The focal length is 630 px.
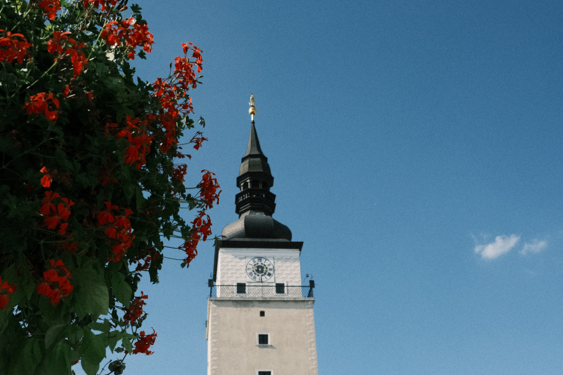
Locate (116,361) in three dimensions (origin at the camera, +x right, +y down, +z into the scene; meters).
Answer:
(-0.78, 0.82, 2.98)

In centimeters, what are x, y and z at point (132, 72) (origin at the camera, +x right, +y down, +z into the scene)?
(-66, -50, 277)

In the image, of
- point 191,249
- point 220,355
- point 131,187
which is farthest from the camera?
point 220,355

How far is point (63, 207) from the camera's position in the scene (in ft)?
7.27

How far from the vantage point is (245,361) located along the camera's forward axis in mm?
31995

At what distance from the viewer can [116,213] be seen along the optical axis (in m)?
2.61

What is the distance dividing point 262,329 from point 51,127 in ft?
104

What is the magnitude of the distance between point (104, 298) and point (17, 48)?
945 mm

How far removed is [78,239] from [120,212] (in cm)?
30

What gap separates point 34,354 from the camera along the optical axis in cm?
230

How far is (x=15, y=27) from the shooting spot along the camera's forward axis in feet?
7.91

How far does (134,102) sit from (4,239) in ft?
2.50

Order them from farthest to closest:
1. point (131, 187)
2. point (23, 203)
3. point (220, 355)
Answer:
point (220, 355)
point (131, 187)
point (23, 203)

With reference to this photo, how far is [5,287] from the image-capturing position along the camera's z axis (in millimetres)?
2112

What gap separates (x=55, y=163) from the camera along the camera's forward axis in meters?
2.29

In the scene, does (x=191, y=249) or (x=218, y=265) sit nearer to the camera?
(x=191, y=249)

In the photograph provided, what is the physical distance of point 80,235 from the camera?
2338mm

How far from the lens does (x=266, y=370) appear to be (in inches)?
1251

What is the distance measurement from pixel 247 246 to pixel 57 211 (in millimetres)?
33198

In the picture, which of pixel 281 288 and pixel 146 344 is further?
pixel 281 288

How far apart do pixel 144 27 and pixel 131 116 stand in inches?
18.0

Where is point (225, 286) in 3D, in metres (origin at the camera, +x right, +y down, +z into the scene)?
(-3.02, 5.38, 34.08)

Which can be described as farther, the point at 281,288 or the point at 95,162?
the point at 281,288
